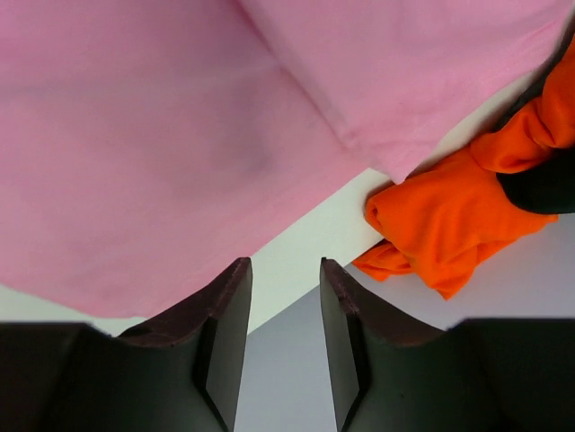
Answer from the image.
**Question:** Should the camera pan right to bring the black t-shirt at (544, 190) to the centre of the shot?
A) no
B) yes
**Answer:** B

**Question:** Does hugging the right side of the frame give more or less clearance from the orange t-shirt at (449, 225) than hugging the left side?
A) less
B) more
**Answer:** A

